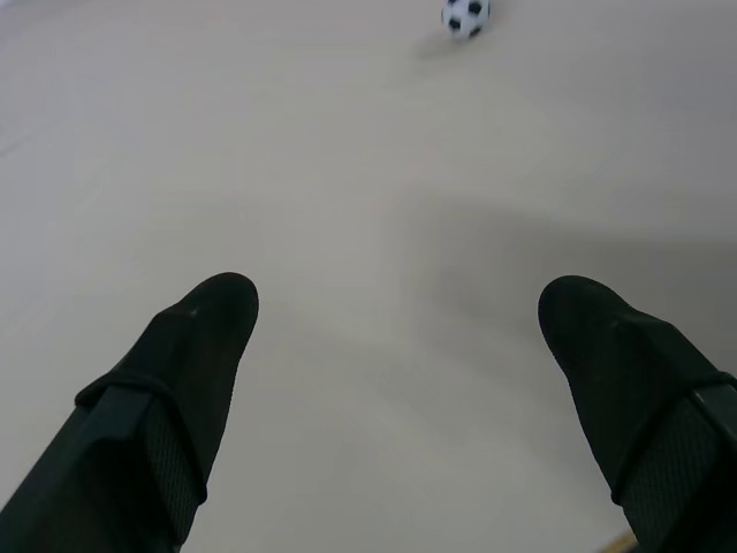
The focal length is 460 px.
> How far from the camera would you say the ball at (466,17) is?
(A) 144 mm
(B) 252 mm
B
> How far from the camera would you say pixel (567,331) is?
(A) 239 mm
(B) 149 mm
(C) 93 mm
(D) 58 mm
C
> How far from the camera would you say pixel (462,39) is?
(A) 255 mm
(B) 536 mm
A
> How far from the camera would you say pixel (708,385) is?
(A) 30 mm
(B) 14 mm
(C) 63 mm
C
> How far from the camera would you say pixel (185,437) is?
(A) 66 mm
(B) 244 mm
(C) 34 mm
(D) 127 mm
A
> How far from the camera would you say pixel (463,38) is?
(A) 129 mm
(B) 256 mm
B
